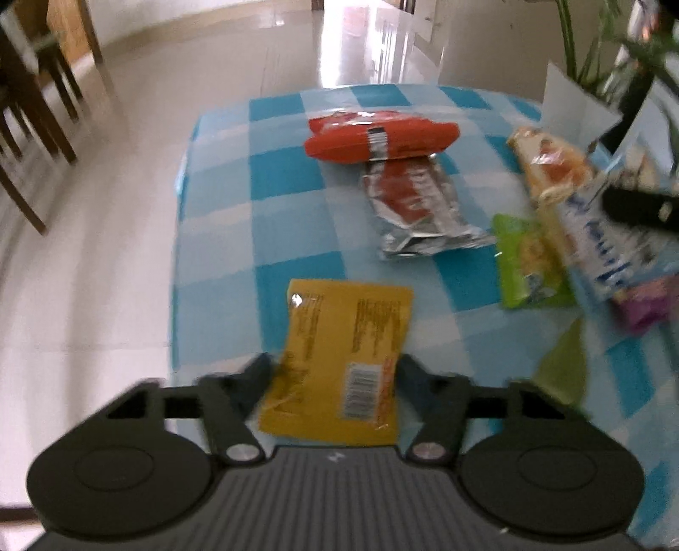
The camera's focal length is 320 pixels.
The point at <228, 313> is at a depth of 17.9 centimeters.
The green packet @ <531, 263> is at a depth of 17.8 centimeters.
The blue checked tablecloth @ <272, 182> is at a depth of 22.7 centimeters.
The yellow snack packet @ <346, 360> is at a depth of 14.6 centimeters.
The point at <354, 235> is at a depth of 20.2 centimeters.
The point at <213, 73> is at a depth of 98.1 centimeters.
